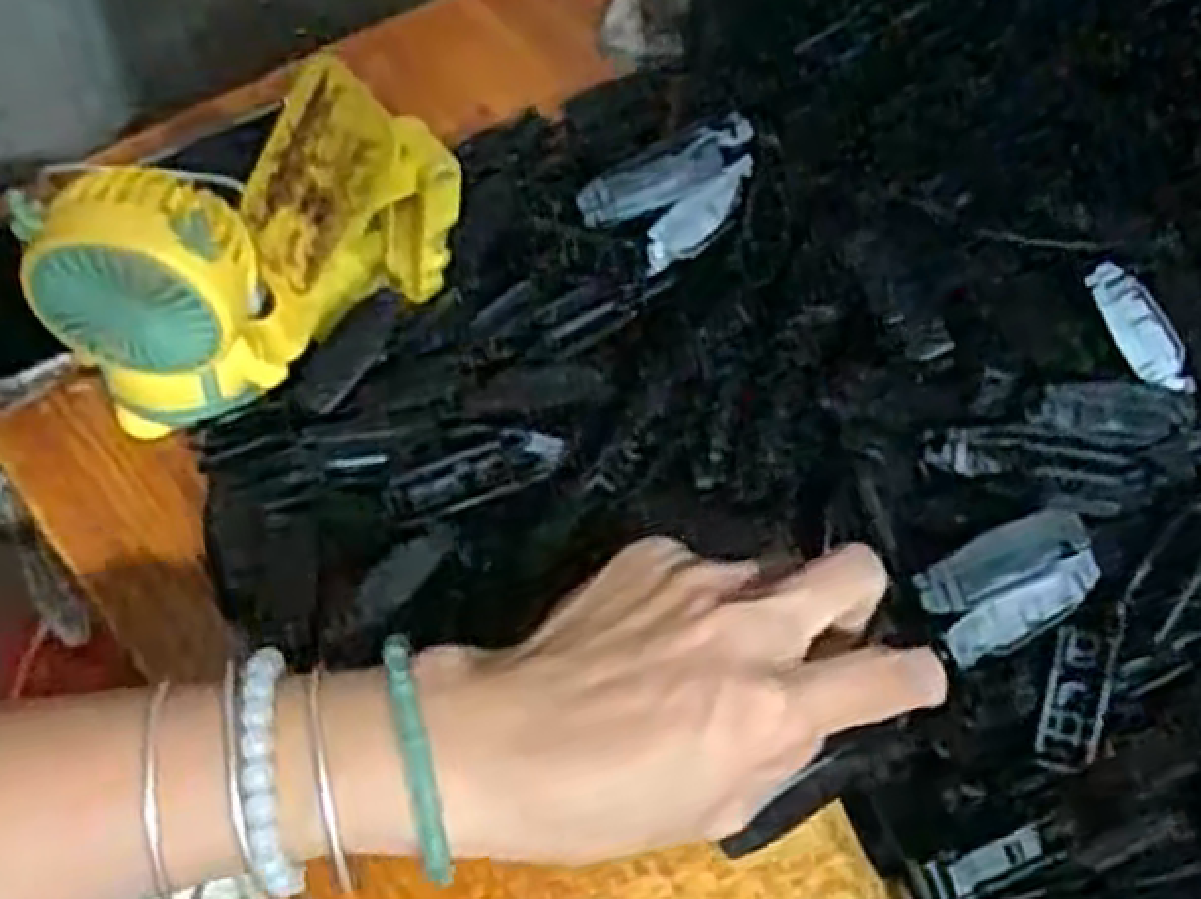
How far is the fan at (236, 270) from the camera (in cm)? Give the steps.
Edge pixels: (49, 336), (455, 155)
True span ≈ 14.9 cm
Span in the image = √((455 − 49)² + (336 − 155)²) = 445 px
Focal length ≈ 1430 px
Distance from the camera = focal length × true span ÷ span in the image = 1430 × 14.9 ÷ 445 = 47.9 cm
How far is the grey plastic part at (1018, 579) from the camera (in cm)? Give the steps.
Edge pixels: (930, 627), (1091, 540)
True span ≈ 5.2 cm
Span in the image = √((1091 − 930)² + (627 − 540)²) = 183 px
Distance from the camera = focal length × true span ÷ span in the image = 1430 × 5.2 ÷ 183 = 40.6 cm
